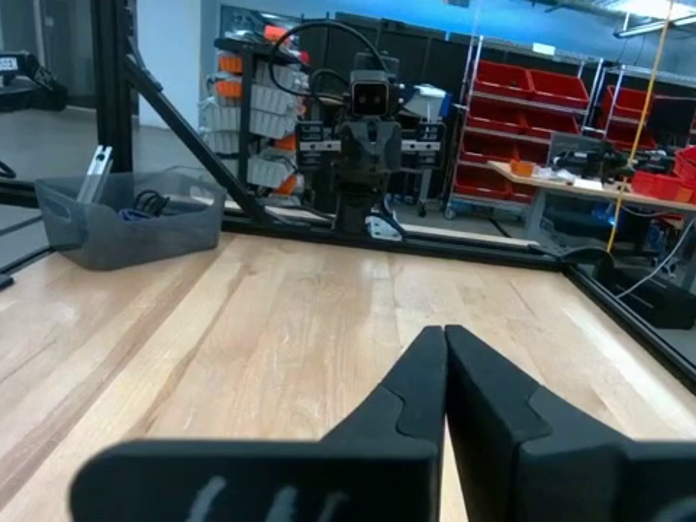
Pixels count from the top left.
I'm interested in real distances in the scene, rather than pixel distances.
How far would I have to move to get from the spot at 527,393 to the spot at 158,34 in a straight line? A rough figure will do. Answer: about 5200 millimeters
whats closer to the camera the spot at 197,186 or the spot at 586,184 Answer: the spot at 197,186
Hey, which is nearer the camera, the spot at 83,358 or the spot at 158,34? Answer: the spot at 83,358
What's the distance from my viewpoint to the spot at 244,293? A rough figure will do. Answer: about 546 millimeters
